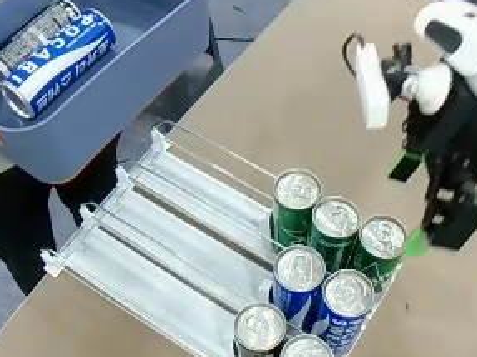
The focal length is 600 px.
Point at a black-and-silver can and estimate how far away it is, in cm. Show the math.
Location: (261, 326)
Edges: (235, 342), (283, 342)
Apparent span = 283 - 235 = 48 px
Actual span ≈ 4.7 cm
Distance = focal length · actual span / apparent span = 600 · 4.7 / 48 = 58.8 cm
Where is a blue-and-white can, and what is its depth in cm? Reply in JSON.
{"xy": [298, 264], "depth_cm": 59.3}
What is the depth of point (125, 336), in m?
0.707
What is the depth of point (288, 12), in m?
0.961
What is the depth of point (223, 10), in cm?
225.4
